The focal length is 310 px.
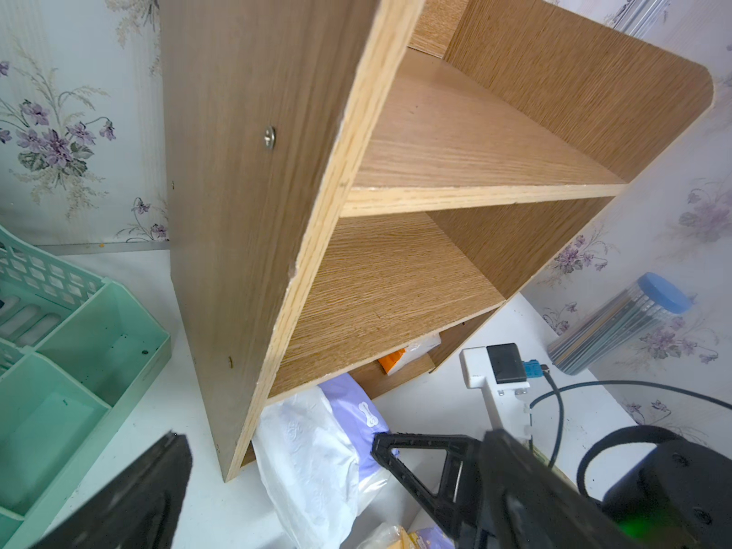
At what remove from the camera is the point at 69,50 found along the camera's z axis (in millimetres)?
283

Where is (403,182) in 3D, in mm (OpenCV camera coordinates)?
(14, -33, 118)

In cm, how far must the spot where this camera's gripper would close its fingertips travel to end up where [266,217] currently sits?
8.3

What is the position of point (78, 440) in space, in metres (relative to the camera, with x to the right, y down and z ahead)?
(-0.256, 0.139, 0.252)

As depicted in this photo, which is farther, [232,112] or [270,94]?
[232,112]

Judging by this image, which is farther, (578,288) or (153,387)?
(578,288)

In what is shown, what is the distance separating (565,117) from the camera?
31.2 cm

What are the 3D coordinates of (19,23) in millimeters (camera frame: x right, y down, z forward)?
(-324, -221, 255)

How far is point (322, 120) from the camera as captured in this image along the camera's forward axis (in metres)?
0.085

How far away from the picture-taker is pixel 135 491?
0.217 feet

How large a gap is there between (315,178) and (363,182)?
0.020m

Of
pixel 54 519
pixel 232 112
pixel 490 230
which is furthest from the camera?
pixel 490 230

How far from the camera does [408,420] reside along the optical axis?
425 mm

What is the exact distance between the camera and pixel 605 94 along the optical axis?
0.942ft

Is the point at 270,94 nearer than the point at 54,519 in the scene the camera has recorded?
Yes

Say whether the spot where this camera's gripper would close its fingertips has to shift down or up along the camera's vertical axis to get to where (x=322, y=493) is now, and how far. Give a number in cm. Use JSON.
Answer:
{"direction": "down", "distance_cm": 10.8}

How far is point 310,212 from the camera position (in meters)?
0.097

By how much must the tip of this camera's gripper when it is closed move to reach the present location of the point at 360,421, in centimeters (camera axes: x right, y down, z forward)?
(0.2, 8.0, 19.7)

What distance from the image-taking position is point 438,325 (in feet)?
1.016

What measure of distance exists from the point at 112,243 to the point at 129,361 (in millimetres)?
201

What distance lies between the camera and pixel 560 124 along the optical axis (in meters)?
0.316

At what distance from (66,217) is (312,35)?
486 mm

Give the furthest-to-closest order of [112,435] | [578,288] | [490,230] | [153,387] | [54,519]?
[578,288] > [490,230] > [153,387] > [112,435] > [54,519]

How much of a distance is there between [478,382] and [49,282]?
1.467 ft

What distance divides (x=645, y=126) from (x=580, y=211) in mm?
75

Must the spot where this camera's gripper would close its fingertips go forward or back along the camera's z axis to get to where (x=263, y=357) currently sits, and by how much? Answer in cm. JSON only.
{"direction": "forward", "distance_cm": 5.4}

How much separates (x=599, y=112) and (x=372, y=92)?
0.310 meters
